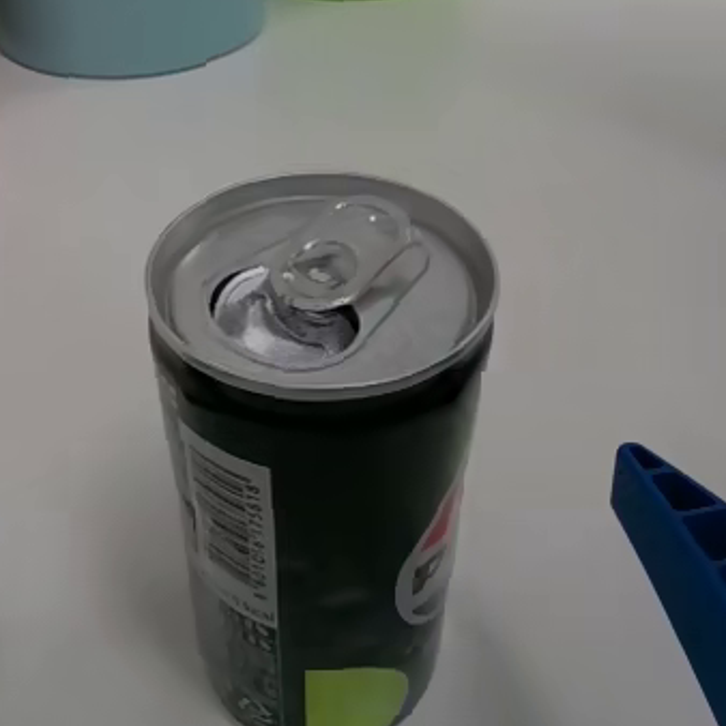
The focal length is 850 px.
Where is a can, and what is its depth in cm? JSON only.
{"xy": [321, 385], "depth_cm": 11.0}
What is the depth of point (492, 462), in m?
0.22
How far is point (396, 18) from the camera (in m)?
0.48
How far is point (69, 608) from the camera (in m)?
0.19
